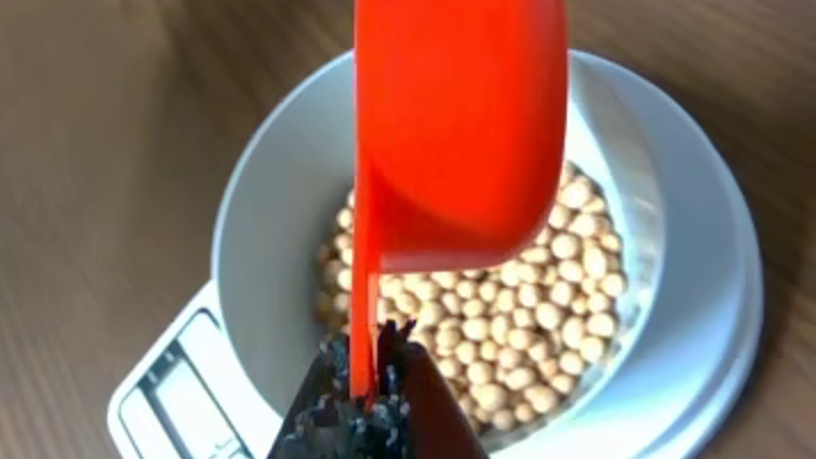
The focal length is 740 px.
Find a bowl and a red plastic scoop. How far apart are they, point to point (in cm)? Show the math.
Bowl: at (289, 186), depth: about 22.9 cm
Red plastic scoop: at (460, 3), depth: about 9.9 cm
Difference in the image plane: about 4.6 cm
Depth difference = 22.9 - 9.9 = 13.0 cm
Total distance = sqrt(difference in the image plane^2 + depth difference^2) = sqrt(4.6^2 + 13.0^2) = 13.8 cm
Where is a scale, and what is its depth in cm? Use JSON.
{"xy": [190, 421], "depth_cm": 26.4}
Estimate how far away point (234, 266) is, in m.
0.21
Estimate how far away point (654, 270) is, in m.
0.16
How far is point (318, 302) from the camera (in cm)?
23.0
